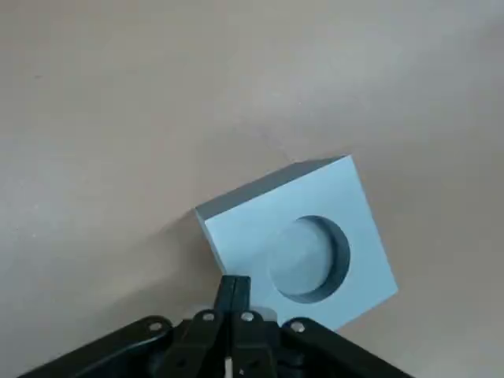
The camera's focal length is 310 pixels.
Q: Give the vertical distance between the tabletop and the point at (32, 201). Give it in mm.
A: 0 mm.
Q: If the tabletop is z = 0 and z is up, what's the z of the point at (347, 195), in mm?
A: 74 mm.
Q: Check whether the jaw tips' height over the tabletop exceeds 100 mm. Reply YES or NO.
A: NO.
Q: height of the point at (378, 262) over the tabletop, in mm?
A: 74 mm.
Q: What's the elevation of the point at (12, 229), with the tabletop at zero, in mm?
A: 0 mm.
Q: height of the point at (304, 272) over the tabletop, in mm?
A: 62 mm.
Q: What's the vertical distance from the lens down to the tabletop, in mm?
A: 227 mm.
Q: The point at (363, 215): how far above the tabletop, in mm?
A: 74 mm.
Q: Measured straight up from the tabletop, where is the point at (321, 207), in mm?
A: 74 mm.
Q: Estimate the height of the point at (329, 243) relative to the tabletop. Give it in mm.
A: 62 mm.
